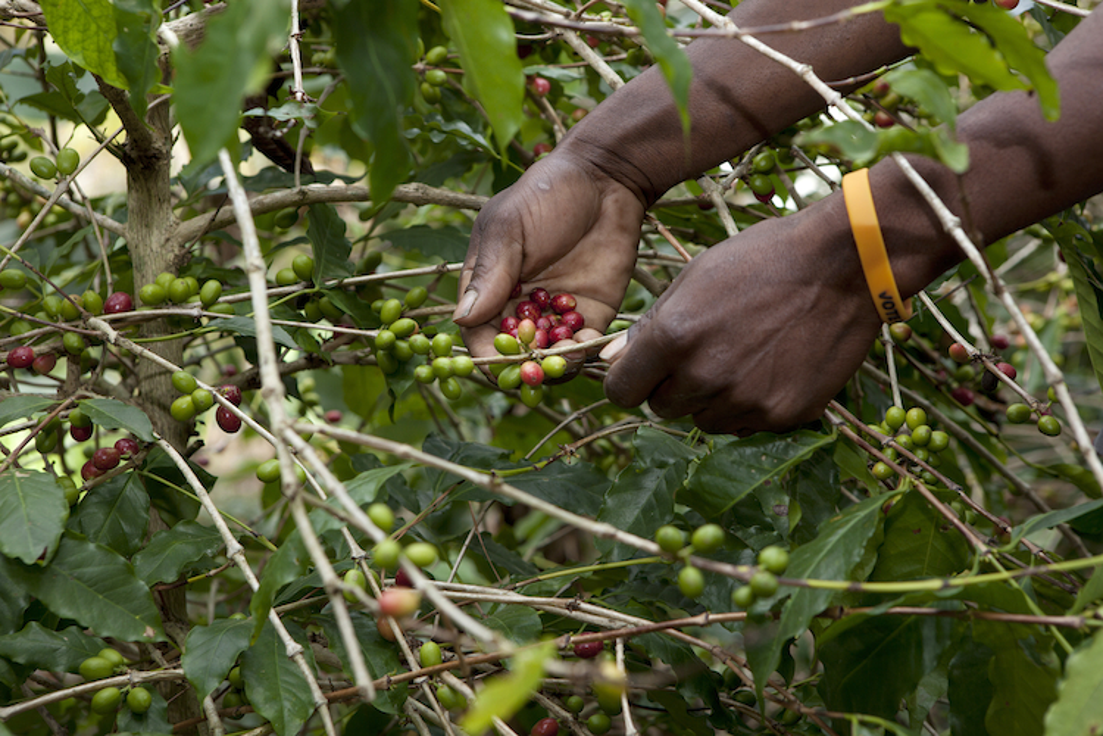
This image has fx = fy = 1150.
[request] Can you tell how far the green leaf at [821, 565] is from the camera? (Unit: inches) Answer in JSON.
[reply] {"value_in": 18.4}
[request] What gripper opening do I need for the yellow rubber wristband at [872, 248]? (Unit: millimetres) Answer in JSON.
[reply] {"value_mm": 12}
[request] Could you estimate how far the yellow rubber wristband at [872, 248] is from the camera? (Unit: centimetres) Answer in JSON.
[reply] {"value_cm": 50.4}
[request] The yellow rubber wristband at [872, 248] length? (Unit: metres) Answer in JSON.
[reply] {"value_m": 0.068}
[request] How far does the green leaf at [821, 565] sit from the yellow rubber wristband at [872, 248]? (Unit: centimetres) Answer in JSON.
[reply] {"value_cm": 14.1}
